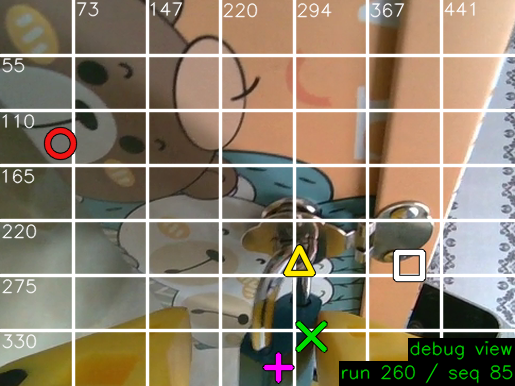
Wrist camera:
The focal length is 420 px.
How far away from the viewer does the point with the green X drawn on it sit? around 8.9 cm
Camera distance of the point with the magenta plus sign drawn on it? around 8.2 cm
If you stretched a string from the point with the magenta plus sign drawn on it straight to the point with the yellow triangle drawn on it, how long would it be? around 2.1 cm
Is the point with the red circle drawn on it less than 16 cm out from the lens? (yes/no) yes
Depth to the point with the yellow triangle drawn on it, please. around 8.2 cm
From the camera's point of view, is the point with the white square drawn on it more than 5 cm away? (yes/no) yes
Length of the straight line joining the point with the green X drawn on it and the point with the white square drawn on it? around 2.8 cm
